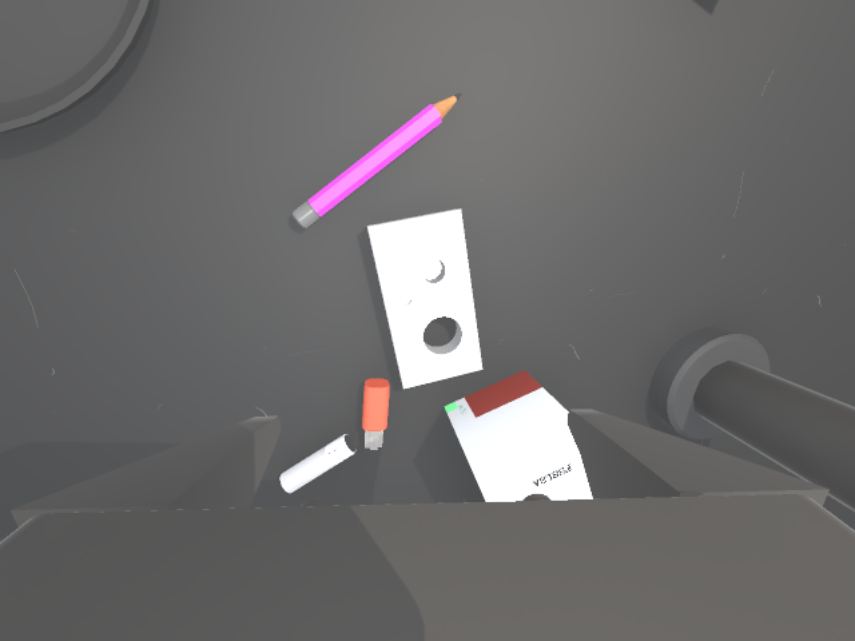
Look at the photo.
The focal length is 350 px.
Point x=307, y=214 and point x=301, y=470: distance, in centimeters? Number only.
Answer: 16.1
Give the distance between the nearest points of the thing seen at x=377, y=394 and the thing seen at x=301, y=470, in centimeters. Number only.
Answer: 0.7
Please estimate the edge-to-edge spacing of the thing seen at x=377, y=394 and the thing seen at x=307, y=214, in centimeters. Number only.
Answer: 10.0
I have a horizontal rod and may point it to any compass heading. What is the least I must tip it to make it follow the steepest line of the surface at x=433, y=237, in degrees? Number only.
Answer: 0
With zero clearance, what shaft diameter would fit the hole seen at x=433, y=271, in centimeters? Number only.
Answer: 1.5
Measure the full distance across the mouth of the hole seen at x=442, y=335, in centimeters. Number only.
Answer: 2.5
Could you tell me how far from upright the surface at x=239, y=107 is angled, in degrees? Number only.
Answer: 90
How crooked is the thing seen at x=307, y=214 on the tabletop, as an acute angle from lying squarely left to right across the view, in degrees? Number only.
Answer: 36
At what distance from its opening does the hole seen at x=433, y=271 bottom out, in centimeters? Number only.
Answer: 1.2
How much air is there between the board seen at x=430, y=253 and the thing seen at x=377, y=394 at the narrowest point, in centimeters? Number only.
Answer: 0.8
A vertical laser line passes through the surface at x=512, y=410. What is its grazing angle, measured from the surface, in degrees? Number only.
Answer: 0
